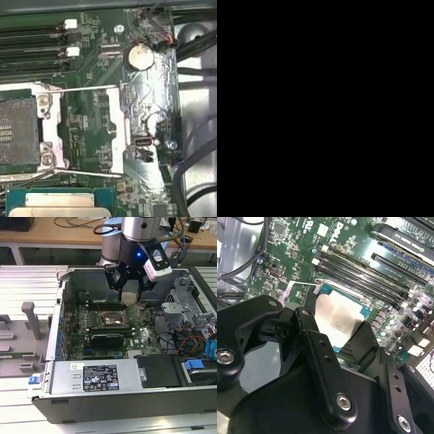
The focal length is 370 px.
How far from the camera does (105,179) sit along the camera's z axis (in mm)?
296

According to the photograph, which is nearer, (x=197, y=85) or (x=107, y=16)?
(x=107, y=16)

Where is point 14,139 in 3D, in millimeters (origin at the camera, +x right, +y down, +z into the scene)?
(-73, 24, 278)

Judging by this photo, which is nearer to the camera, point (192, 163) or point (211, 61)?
point (192, 163)

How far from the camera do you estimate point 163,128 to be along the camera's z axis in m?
0.306

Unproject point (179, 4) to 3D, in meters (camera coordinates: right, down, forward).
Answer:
(0.056, -0.084, 0.308)

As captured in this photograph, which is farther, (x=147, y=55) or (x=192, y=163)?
(x=147, y=55)

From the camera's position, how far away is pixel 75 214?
148 millimetres

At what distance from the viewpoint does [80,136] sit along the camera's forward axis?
0.292 m

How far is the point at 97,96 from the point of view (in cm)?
29.4

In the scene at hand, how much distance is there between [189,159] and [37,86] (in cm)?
12.4

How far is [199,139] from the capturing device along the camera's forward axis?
32.7cm

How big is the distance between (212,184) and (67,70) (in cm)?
15.7

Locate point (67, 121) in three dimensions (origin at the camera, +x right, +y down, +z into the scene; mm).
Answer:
(-32, 10, 290)

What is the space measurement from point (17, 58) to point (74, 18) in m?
0.055

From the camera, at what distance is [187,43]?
319mm

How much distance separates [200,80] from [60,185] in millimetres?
147

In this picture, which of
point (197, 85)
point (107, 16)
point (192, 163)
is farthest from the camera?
point (197, 85)

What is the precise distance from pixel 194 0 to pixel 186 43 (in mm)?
35

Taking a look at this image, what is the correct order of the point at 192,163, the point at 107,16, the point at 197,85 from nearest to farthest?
the point at 192,163
the point at 107,16
the point at 197,85

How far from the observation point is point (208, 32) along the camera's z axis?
0.328m

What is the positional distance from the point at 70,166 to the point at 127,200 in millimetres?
53

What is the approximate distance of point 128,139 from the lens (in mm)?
298
